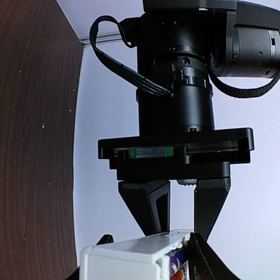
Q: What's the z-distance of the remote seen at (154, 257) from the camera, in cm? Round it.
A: 4 centimeters
